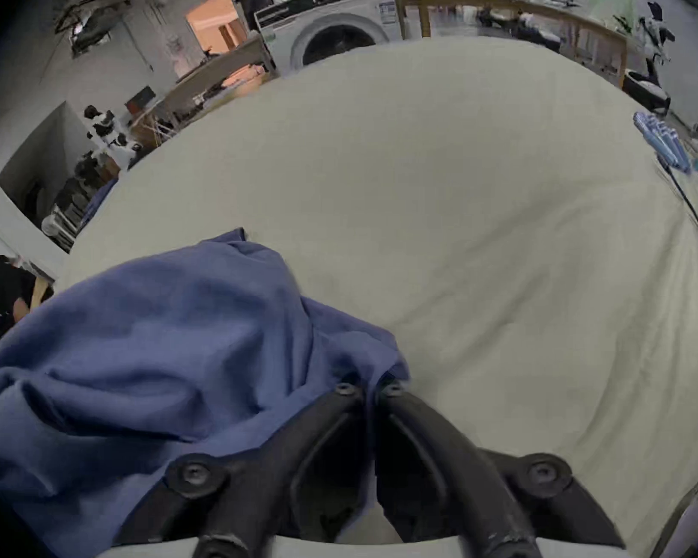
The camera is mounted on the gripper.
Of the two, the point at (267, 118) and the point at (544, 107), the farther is the point at (267, 118).
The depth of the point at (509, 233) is 13.2 cm.
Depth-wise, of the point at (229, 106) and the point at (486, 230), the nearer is the point at (486, 230).
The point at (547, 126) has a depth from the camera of 16.3 cm.
